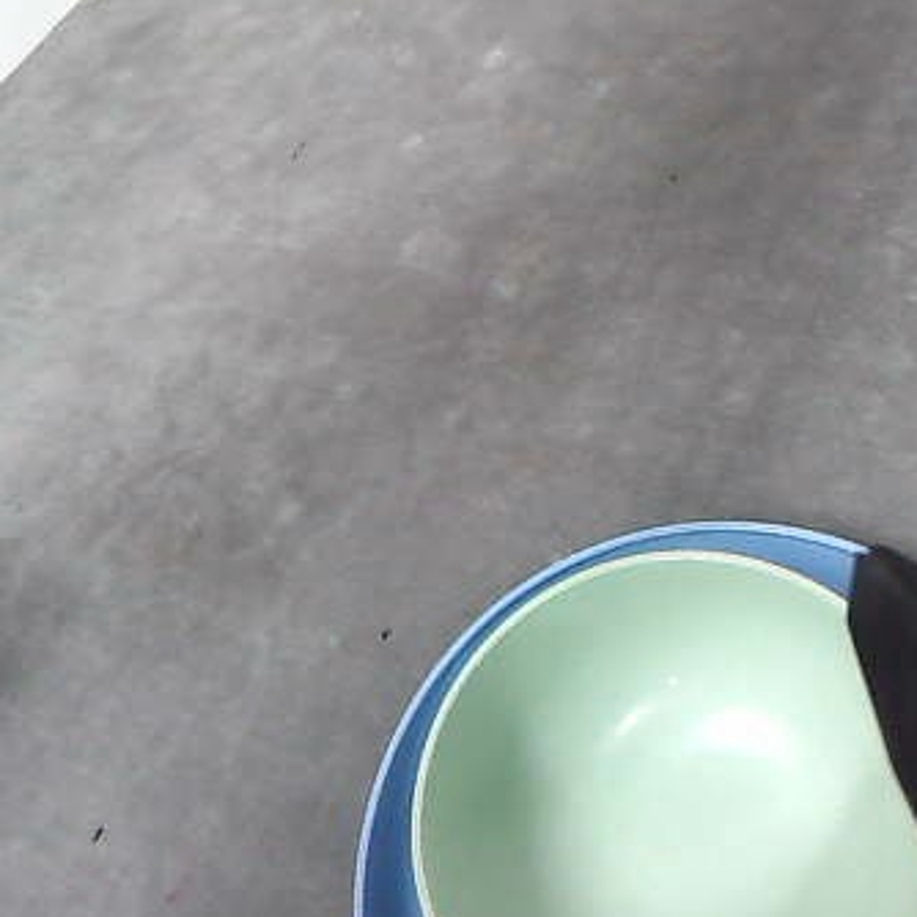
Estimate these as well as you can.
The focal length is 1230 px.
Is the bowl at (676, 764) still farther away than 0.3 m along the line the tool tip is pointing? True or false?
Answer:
false
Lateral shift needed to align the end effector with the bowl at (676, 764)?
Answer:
0.084 m right
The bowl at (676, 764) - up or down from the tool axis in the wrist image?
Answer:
down
